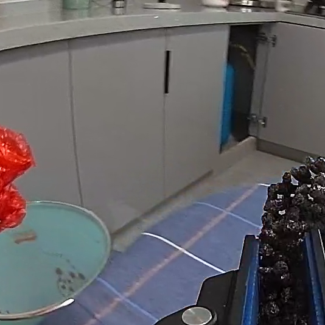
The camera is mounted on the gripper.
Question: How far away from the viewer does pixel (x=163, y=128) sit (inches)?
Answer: Approximately 53.9 in

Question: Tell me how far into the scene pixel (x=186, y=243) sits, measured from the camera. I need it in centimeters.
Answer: Approximately 40.8 cm

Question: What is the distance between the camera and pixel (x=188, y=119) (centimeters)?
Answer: Approximately 147.5 cm

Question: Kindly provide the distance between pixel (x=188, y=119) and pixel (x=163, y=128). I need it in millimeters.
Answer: Approximately 151 mm

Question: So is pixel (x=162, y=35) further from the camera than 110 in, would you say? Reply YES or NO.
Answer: NO

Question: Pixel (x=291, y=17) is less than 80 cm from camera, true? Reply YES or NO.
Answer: NO

